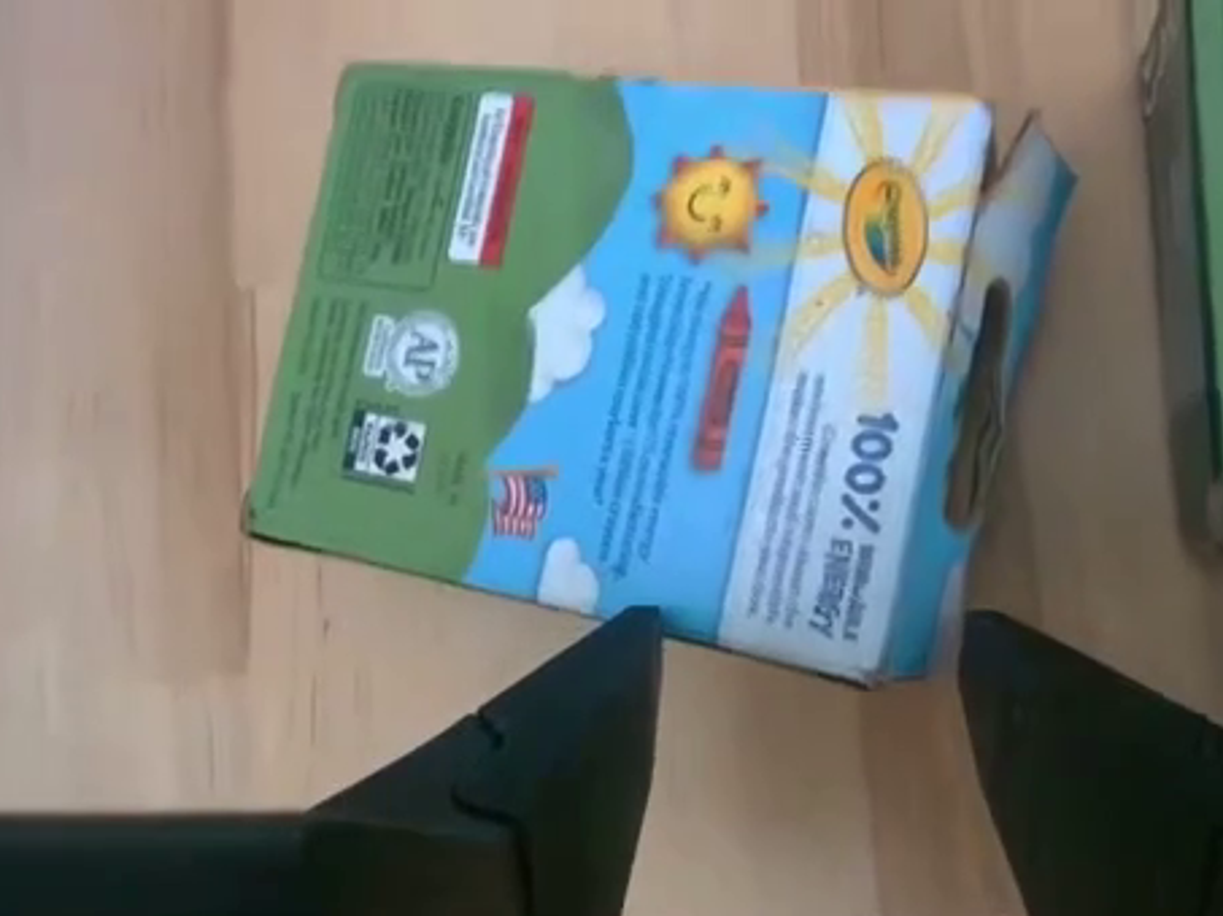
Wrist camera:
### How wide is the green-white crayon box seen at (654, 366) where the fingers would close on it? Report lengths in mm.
Somewhere near 68 mm.

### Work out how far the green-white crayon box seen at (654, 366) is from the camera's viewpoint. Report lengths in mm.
The depth is 109 mm.

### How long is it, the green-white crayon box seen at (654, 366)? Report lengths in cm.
10.0 cm, roughly.

